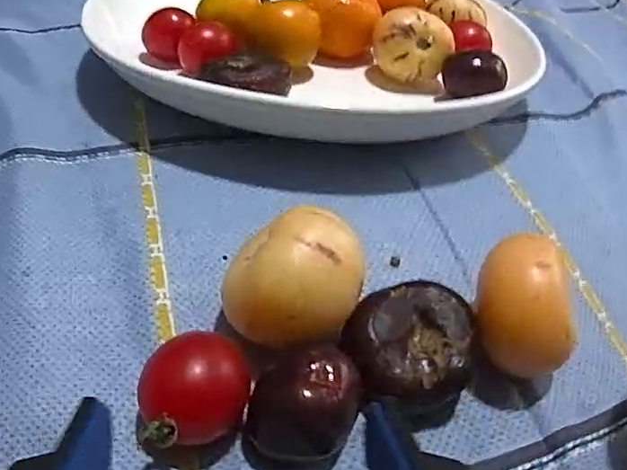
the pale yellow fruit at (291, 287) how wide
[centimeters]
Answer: 3.4 cm.
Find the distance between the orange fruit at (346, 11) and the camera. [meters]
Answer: 0.258 m.
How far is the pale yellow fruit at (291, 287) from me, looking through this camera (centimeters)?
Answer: 13.8 cm.
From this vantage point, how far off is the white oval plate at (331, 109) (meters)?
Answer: 0.190 m.
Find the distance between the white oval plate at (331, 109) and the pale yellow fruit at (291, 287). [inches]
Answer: 3.3 in.
